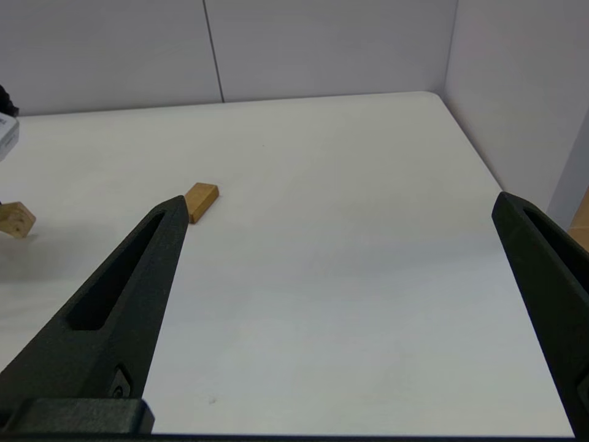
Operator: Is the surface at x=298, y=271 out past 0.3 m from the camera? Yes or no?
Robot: Yes.
